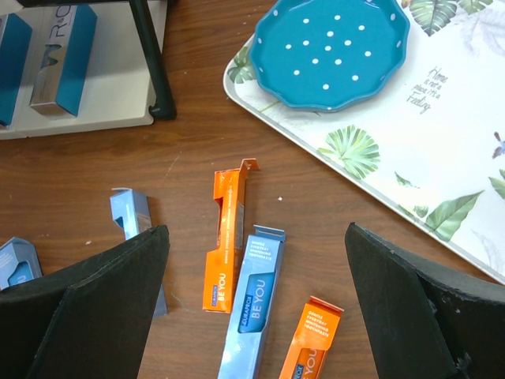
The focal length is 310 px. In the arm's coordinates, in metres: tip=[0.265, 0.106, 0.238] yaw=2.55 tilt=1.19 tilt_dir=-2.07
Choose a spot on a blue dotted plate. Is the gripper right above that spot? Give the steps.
Blue dotted plate: at (331, 47)
Going straight down, the gripper lands at: (304, 266)
Error right in the image ≈ 0.050 m
Error up in the image ≈ 0.271 m
Image right, in the arm's axes = (cos(yaw), sin(yaw)) = (cos(2.55), sin(2.55)) = (-0.830, 0.558)
Image up, in the arm's axes = (-sin(yaw), cos(yaw)) = (-0.558, -0.830)
Move = error right · image right + error up · image up = 0.050 · (-0.830, 0.558) + 0.271 · (-0.558, -0.830) = (-0.193, -0.197) m
New position = tip + move = (0.265, 0.106) + (-0.193, -0.197) = (0.072, -0.091) m
Length of the move = √((-0.193)² + (-0.197)²) = 0.276 m
Lined up (within 0.02 m)? 0.276 ≥ 0.02, so no
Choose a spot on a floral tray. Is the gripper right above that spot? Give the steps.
Floral tray: at (409, 174)
Going straight down, the gripper lands at: (304, 266)
Error right in the image ≈ 0.124 m
Error up in the image ≈ 0.097 m
Image right, in the arm's axes = (cos(yaw), sin(yaw)) = (cos(2.55), sin(2.55)) = (-0.830, 0.558)
Image up, in the arm's axes = (-sin(yaw), cos(yaw)) = (-0.558, -0.830)
Move = error right · image right + error up · image up = 0.124 · (-0.830, 0.558) + 0.097 · (-0.558, -0.830) = (-0.157, -0.011) m
New position = tip + move = (0.265, 0.106) + (-0.157, -0.011) = (0.108, 0.095) m
Length of the move = √((-0.157)² + (-0.011)²) = 0.157 m
Lined up (within 0.02 m)? 0.157 ≥ 0.02, so no
